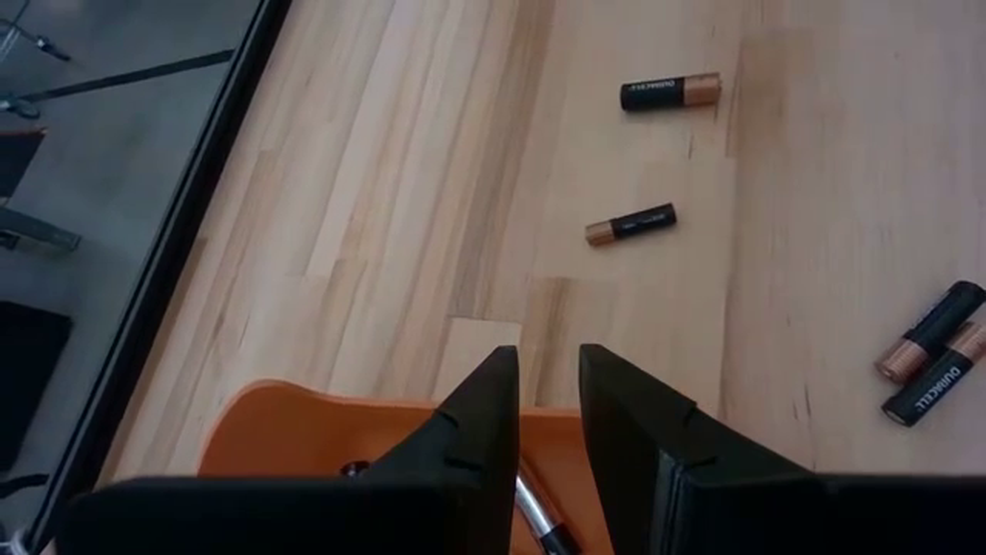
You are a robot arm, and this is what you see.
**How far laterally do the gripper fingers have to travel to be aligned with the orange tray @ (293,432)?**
Roughly 0.102 m left.

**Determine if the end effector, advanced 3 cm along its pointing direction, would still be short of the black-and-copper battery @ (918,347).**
yes

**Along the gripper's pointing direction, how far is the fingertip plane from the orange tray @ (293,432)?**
About 0.090 m, forward only.

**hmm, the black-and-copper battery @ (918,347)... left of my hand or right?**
My answer: right.

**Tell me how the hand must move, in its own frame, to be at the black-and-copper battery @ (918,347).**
Move the gripper 0.141 m right, 0.027 m down and 0.062 m forward.

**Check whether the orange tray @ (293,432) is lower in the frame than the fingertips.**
Yes.

